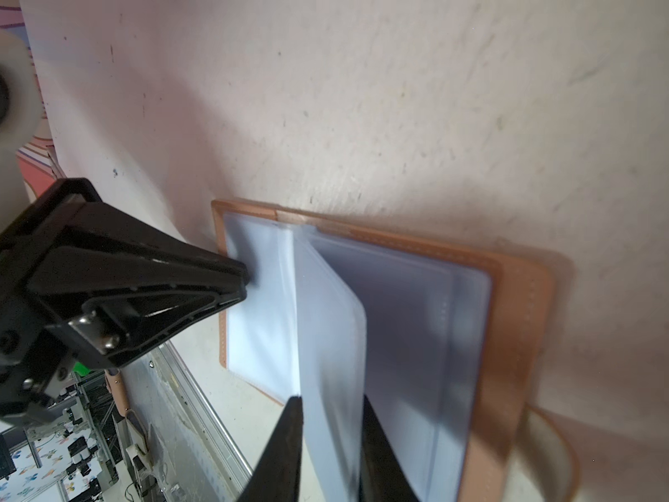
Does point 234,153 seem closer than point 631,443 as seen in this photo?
No

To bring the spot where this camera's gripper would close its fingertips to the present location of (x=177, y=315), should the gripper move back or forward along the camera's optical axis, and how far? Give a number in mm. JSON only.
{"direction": "forward", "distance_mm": 55}

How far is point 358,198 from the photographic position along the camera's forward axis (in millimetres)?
100

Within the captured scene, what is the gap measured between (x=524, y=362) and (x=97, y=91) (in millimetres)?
351

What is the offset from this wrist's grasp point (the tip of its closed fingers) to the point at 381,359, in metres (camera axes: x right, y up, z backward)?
(0.020, 0.010, -0.017)

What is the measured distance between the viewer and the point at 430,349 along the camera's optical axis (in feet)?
0.322

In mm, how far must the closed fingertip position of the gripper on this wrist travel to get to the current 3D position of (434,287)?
52

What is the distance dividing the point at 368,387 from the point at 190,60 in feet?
0.563

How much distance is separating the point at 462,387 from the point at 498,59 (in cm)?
8.9

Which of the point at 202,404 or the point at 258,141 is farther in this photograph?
the point at 202,404

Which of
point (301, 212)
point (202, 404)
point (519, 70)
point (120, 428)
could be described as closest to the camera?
point (519, 70)

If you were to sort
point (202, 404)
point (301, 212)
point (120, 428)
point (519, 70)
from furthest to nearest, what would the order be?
1. point (120, 428)
2. point (202, 404)
3. point (301, 212)
4. point (519, 70)

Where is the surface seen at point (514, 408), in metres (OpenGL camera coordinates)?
(0.055, -0.045, -0.087)

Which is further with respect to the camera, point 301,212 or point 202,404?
point 202,404

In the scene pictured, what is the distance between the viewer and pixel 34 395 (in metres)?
0.128

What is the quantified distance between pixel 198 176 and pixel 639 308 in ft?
0.625

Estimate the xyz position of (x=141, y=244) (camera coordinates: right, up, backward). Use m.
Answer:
(-0.094, 0.003, -0.134)

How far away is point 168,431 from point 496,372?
1.610ft

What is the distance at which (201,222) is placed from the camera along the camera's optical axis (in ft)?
0.597

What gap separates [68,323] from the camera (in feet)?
0.394

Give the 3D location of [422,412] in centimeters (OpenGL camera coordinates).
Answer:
(3.3, -5.7, -10.7)

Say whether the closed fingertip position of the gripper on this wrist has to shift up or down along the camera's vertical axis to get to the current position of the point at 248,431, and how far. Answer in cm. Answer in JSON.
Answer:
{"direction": "down", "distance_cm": 8.5}

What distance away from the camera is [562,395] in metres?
0.078

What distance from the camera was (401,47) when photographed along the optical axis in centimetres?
7.8

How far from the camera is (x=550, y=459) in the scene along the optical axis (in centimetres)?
8.4

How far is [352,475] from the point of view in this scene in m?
0.078

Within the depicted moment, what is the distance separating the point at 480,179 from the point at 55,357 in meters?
0.198
